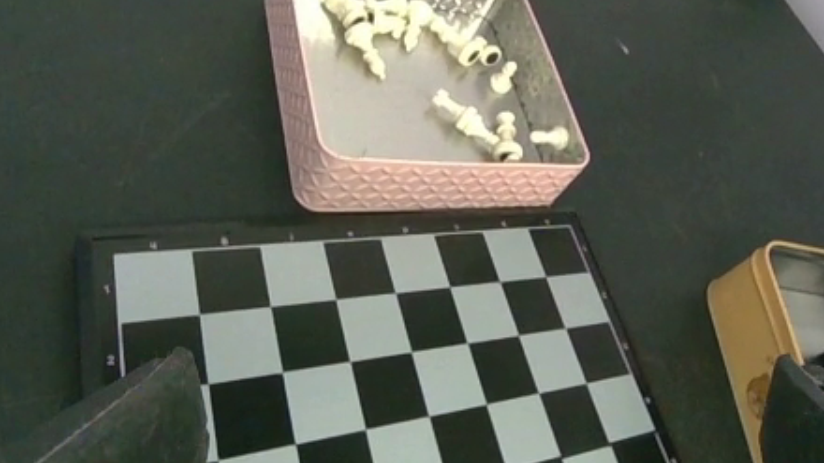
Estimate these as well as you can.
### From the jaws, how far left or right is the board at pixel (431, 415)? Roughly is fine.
1 in left

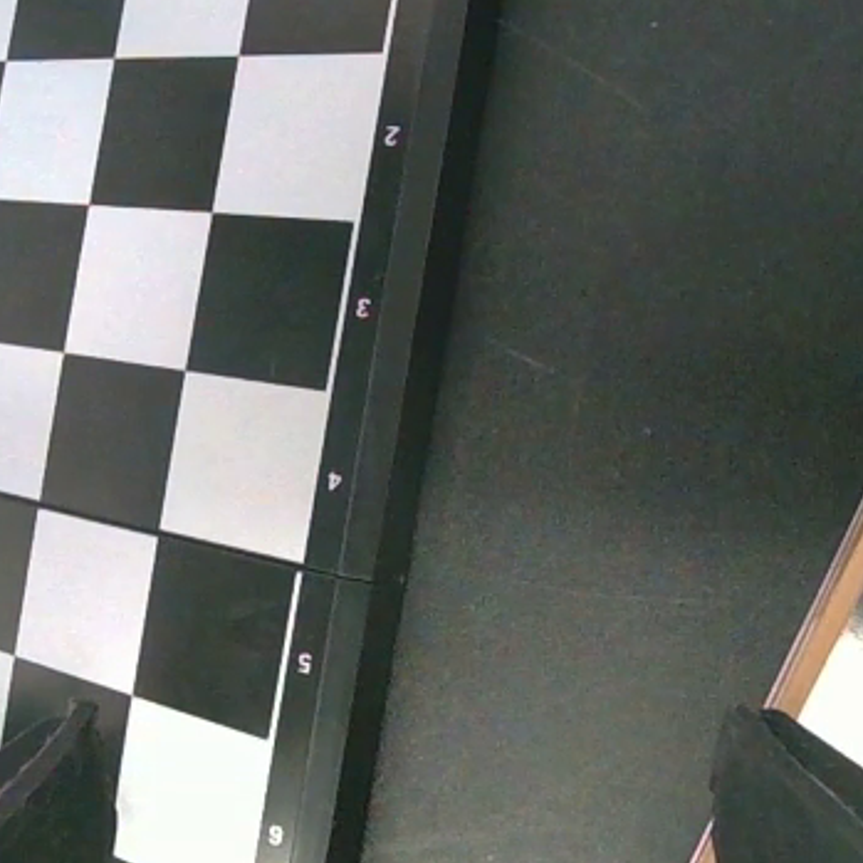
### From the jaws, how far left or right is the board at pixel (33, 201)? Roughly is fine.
3 in left

